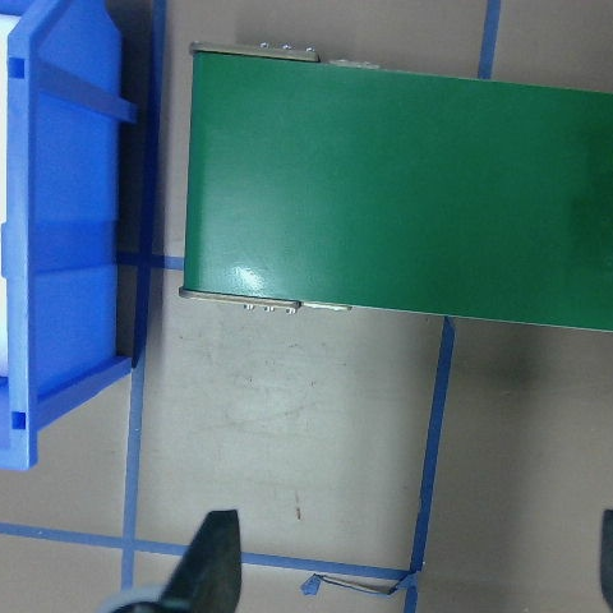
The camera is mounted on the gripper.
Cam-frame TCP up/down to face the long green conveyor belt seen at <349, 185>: up
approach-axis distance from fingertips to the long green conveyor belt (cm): 23.4
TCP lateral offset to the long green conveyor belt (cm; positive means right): -3.4
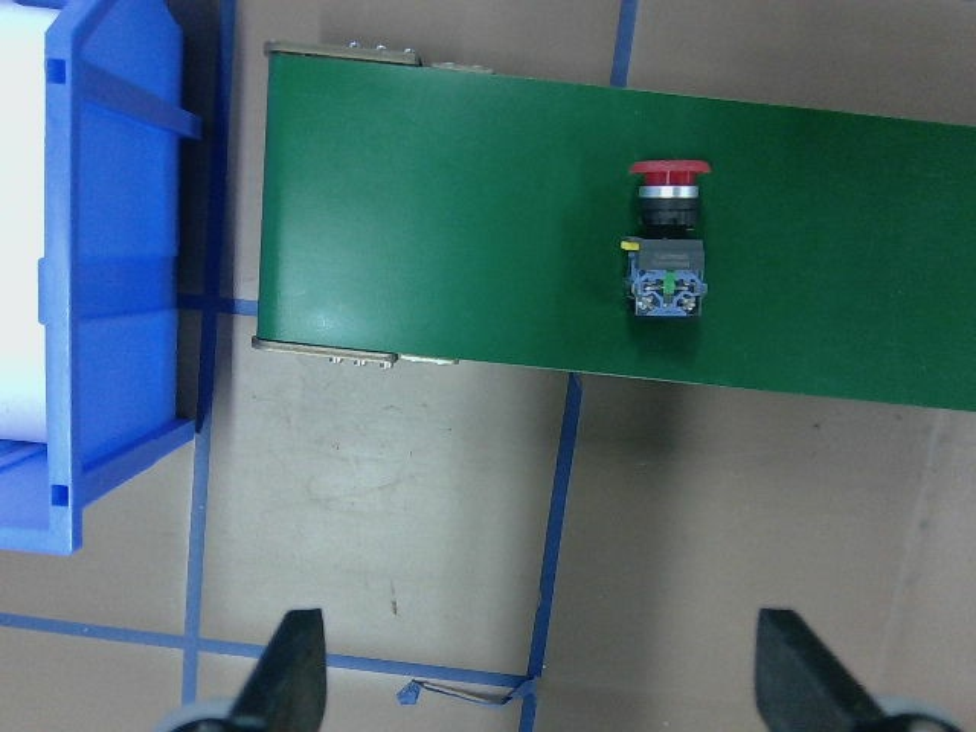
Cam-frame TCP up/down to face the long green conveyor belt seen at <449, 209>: up
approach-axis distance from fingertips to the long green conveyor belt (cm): 23.2
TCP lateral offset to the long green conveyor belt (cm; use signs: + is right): -3.7
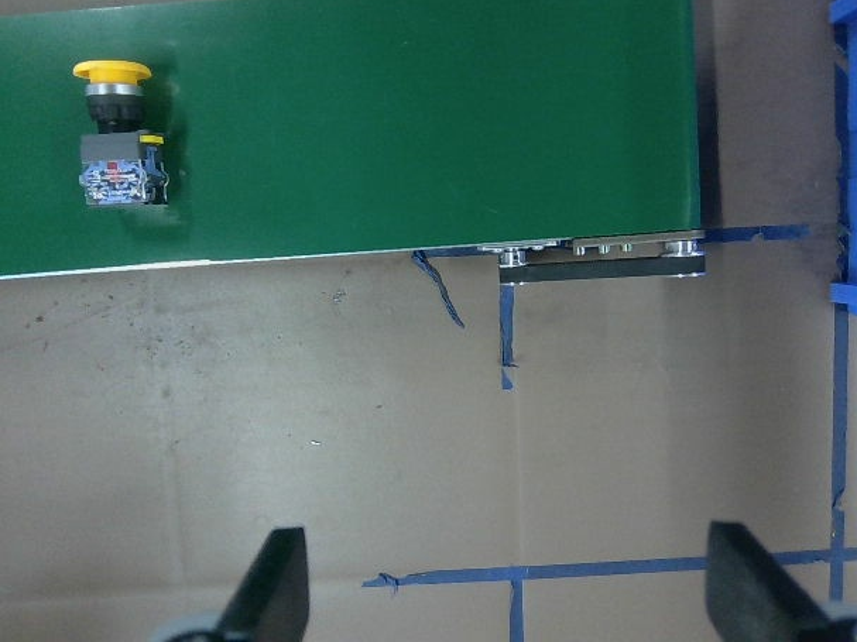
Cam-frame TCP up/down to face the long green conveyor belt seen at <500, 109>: up
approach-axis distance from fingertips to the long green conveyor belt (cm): 23.9
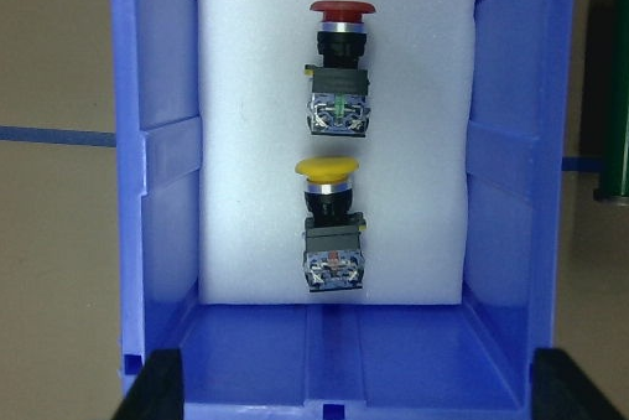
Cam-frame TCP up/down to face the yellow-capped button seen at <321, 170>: up
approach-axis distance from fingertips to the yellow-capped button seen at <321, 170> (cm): 18.2
